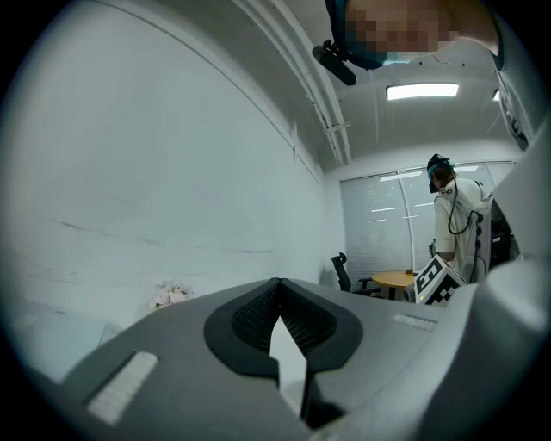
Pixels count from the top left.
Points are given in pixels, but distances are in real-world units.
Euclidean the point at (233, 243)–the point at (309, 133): 216.5 cm
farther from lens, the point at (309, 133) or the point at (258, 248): The point at (309, 133)
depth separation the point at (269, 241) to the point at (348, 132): 137.7 cm
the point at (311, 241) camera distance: 142.3 cm
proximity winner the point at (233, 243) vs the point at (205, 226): The point at (205, 226)
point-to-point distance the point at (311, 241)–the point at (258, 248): 85.1 cm
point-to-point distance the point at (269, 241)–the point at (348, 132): 282.2 cm
